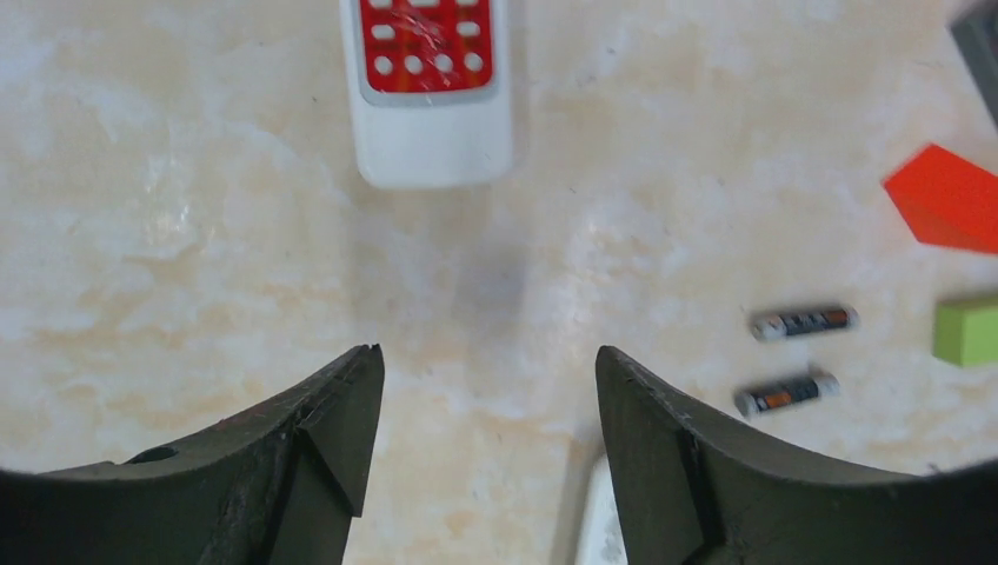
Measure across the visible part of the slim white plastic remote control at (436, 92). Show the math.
Physical span ≈ 5.3 cm
Edge pixels: (350, 96), (511, 89)
Span in the image = √((511 − 350)² + (96 − 89)²) = 161 px
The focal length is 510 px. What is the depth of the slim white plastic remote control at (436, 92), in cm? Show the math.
Depth = focal length × physical span / span in the image = 510 × 5.3 / 161 = 16.8 cm
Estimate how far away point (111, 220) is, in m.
0.180
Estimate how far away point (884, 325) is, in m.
0.222
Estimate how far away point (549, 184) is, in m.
0.193
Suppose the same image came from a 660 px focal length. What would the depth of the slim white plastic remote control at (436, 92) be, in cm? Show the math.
Depth = focal length × physical span / span in the image = 660 × 5.3 / 161 = 21.7 cm
